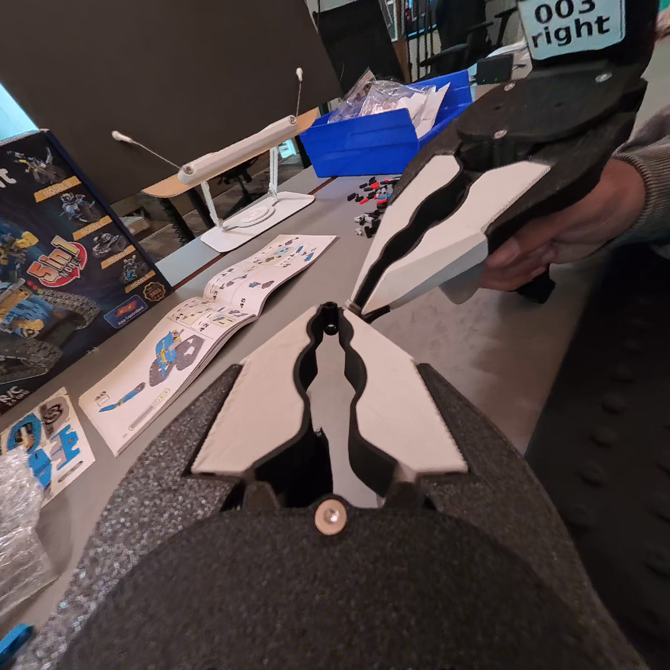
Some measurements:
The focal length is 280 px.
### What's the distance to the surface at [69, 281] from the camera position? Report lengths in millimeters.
353mm

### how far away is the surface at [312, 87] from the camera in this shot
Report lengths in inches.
18.9in

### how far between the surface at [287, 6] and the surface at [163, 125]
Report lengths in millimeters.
284mm

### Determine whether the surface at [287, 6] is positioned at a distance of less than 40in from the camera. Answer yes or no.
yes

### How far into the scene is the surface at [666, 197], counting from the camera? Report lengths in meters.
0.162m

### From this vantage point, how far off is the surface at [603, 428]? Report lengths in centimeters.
14.3cm

